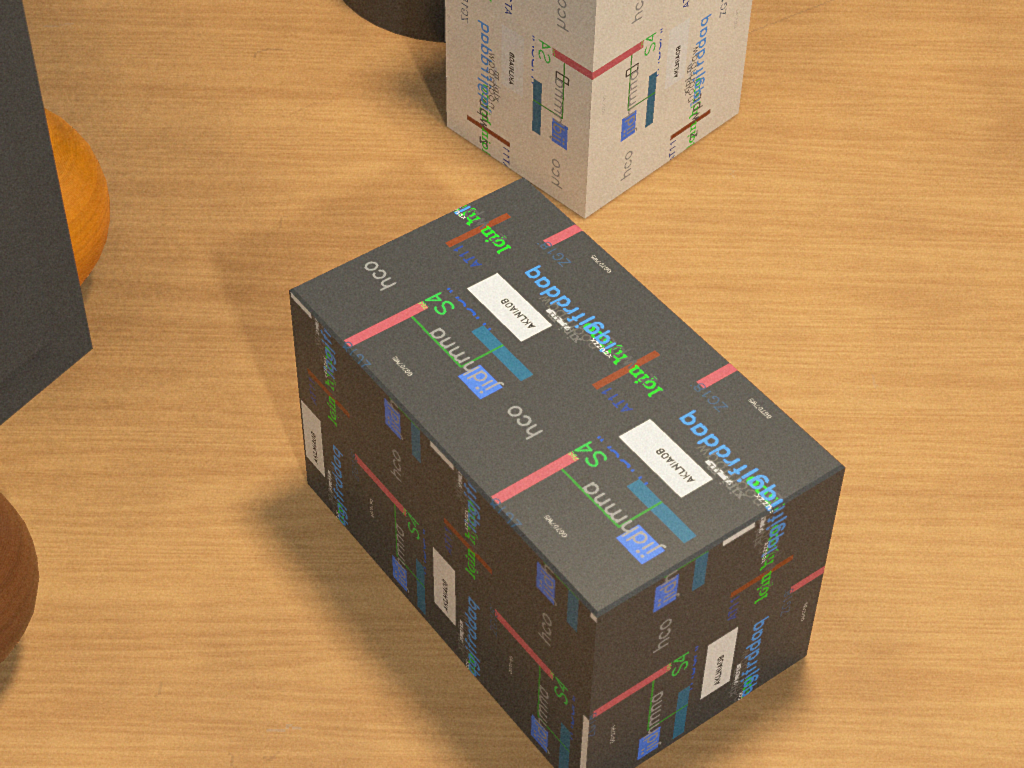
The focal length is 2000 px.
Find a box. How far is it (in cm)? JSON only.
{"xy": [562, 477], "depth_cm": 43.8}
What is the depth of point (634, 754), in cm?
46.8
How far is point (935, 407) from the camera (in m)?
0.553
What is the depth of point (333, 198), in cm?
60.9
